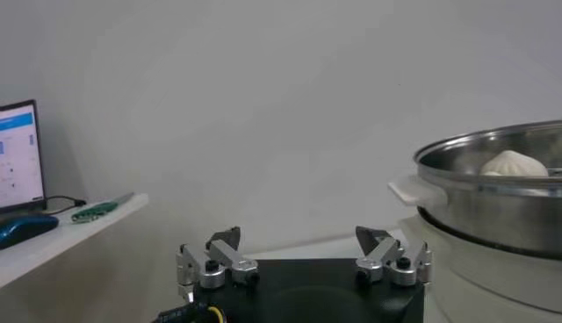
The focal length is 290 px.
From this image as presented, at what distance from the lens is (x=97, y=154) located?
71.2cm

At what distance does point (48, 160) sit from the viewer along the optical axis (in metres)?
0.73

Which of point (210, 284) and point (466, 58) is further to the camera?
point (466, 58)

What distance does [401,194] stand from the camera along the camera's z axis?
13.53 inches

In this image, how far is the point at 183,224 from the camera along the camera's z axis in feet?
2.37

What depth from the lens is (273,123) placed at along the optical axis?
0.66 metres

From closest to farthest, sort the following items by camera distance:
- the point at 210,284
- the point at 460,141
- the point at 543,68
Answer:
the point at 210,284 < the point at 460,141 < the point at 543,68

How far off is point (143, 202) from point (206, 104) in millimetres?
255

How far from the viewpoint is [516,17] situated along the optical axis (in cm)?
57.5

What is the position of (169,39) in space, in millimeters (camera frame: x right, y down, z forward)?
(-261, -282, 651)

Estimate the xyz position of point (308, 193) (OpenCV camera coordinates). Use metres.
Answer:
(0.059, 0.069, 0.680)

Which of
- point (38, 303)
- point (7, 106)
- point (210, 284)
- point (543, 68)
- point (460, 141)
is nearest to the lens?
point (210, 284)

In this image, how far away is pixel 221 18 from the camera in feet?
2.07

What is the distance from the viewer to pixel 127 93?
68.1 centimetres

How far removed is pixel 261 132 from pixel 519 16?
578 mm

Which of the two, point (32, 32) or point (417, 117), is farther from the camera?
point (32, 32)

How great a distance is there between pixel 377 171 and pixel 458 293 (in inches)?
13.78

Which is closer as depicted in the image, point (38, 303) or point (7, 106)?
point (7, 106)

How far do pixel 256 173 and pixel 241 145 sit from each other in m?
0.07

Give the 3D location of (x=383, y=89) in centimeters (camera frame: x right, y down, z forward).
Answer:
(21.5, -16.2, 62.2)

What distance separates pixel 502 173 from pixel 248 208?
19.85 inches

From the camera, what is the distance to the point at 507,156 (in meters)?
0.40

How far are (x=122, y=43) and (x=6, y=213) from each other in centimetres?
46.9
